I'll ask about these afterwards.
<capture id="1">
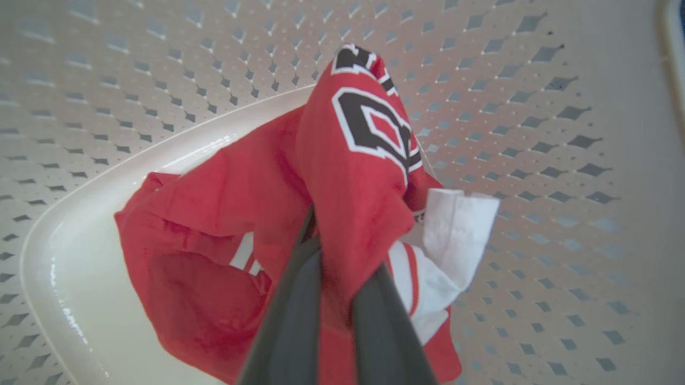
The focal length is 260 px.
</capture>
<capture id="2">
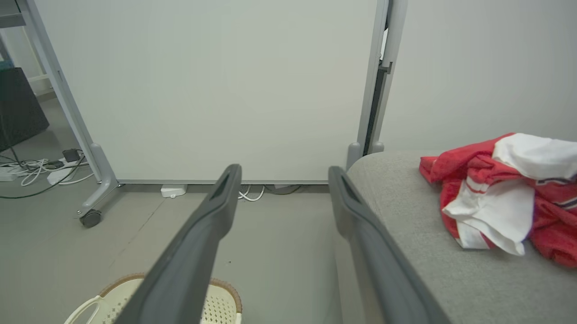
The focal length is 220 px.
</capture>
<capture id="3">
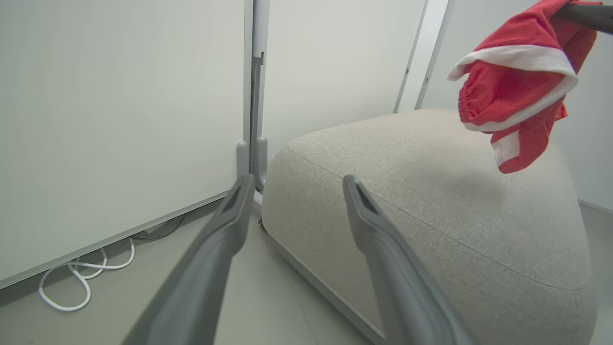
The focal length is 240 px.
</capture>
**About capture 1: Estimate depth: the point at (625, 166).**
8.7 centimetres from the camera.

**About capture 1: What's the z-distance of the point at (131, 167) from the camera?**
14.7 centimetres.

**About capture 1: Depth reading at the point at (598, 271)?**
Somewhere near 10.7 centimetres.

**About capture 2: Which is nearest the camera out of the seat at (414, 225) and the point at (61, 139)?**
The seat at (414, 225) is in front.

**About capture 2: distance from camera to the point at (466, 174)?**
Close to 28.4 centimetres.

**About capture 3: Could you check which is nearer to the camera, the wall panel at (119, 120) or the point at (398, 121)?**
Should be the wall panel at (119, 120).

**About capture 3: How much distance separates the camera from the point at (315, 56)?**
It's roughly 80.0 centimetres from the lens.

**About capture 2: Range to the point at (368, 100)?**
67.9 centimetres or so.

